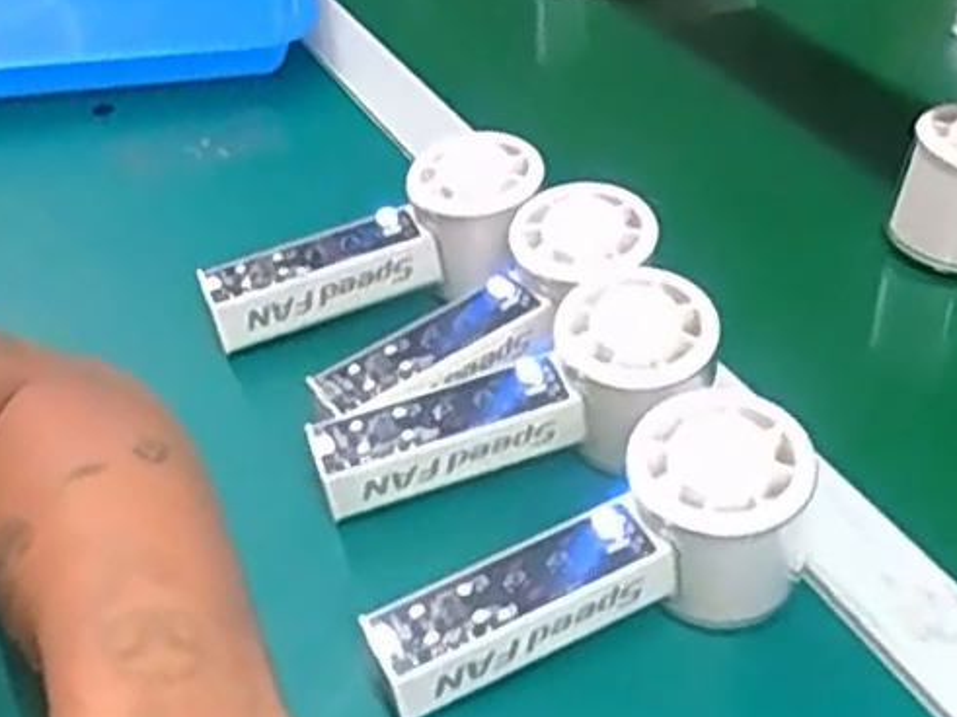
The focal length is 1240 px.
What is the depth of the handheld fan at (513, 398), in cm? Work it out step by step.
Edge pixels: (332, 517), (719, 317)
Real size ≈ 15.8 cm
Size in pixels = √((719 - 332)² + (517 - 317)²) = 436 px
Distance = focal length × real size / size in pixels = 1240 × 15.8 / 436 = 44.9 cm
